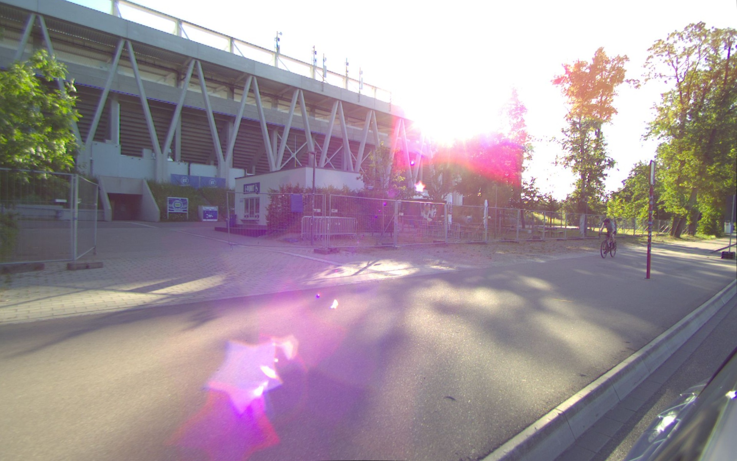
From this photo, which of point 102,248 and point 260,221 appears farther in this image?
point 260,221

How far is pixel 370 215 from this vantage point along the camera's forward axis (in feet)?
76.3

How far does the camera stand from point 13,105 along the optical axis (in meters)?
9.17

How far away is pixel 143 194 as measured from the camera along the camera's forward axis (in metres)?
41.2

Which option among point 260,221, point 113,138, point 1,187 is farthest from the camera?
point 113,138

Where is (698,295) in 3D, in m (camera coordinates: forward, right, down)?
(7.52, 6.62, 1.32)

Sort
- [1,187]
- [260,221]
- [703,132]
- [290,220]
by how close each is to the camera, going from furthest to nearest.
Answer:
1. [703,132]
2. [260,221]
3. [290,220]
4. [1,187]

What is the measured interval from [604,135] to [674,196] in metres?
9.69

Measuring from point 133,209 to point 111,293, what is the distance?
45917 mm

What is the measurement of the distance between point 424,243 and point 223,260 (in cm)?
1070

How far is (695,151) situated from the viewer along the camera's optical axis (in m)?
38.2

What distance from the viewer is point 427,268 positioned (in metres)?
10.1

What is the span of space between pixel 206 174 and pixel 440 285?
5169 cm

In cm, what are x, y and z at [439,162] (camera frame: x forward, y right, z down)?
(4535, 908, -725)

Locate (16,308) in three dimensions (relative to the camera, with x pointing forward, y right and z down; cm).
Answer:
(504, -460, 105)

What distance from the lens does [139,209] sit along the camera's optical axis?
42.6 m

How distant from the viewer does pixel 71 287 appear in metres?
6.42

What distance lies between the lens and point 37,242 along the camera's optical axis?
1404 centimetres

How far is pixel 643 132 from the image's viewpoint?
48.5 meters

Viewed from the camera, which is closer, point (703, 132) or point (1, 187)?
point (1, 187)

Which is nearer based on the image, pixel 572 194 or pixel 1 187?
pixel 1 187

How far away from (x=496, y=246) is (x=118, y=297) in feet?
51.9

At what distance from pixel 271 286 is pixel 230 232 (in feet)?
50.4
